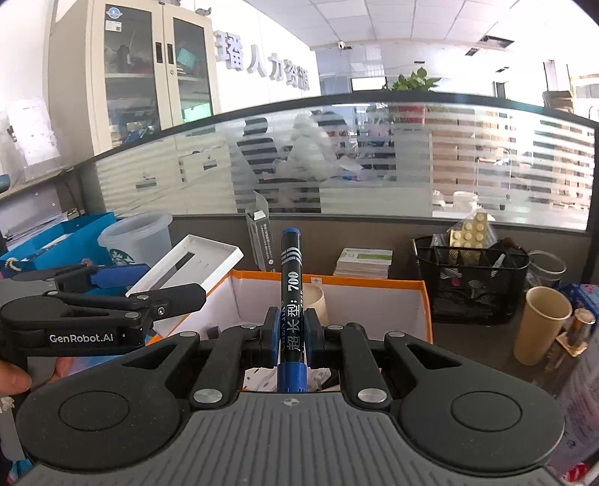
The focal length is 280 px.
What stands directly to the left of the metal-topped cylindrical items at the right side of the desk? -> A tan paper cup
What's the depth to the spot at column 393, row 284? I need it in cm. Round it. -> It's roughly 33 cm from the lens.
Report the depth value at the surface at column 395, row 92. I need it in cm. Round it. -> 38 cm, roughly.
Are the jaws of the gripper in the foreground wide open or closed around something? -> Closed around a marker
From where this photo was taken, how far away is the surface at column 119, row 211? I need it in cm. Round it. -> 76 cm.
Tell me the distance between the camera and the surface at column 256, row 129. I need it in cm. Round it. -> Its depth is about 49 cm.
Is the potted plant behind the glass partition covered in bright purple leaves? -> No, the leaves of the plant are green.
